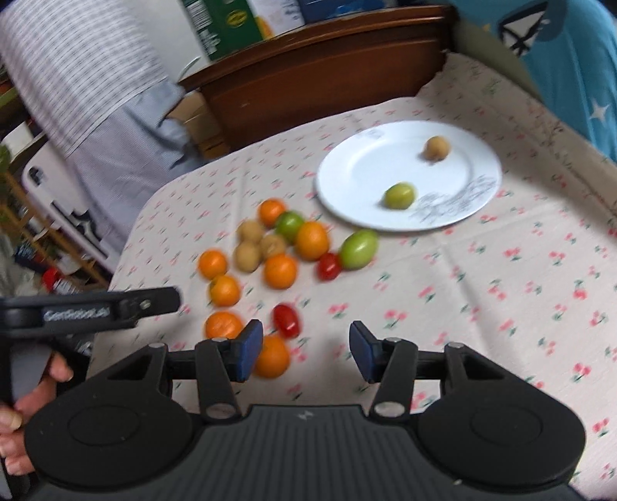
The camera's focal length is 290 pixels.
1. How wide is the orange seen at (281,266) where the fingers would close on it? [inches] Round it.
Looks like 1 in.
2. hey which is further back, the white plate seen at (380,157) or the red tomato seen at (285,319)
The farther one is the white plate.
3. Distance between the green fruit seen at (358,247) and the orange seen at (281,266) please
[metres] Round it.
I'd say 0.06 m.
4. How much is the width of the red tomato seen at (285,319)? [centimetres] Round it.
About 2 cm, judging by the image.
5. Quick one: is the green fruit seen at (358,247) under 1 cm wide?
No.
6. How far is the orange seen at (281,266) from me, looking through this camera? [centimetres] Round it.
Close to 24 cm.
